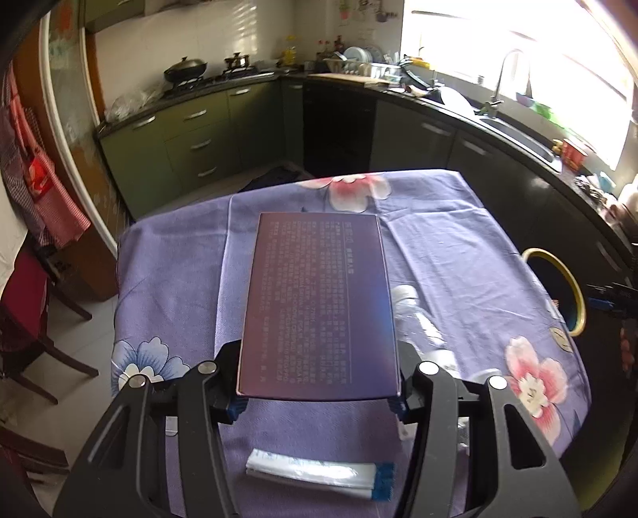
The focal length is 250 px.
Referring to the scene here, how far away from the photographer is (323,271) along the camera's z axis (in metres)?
0.089

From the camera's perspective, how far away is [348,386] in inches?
2.70

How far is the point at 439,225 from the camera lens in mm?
365

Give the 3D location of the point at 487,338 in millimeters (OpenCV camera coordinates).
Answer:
(207, 93, 235)

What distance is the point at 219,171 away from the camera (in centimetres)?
157.7

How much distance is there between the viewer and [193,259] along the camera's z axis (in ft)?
1.008

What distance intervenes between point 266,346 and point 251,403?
16.8 cm

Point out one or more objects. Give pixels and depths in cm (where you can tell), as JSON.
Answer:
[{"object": "purple floral tablecloth", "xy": [180, 279], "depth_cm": 28.8}, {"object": "flat purple box", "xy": [319, 303], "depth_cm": 8.3}, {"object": "trash bin", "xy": [574, 287]}, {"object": "clear plastic bottle", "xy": [415, 315]}, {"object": "table", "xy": [459, 247], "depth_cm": 33.4}]

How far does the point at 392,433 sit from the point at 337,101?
1.347 metres

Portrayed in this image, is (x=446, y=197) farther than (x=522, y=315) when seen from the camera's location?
Yes

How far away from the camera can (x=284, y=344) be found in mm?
76

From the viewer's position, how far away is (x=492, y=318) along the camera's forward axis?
252mm

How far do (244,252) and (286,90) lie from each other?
61.04 inches

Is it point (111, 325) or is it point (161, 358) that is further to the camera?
point (111, 325)

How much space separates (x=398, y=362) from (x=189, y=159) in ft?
5.664

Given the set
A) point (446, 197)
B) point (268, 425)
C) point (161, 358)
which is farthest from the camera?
point (446, 197)

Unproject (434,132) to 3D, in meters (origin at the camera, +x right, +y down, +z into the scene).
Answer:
(0.450, -0.493, 0.763)

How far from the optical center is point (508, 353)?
0.218m
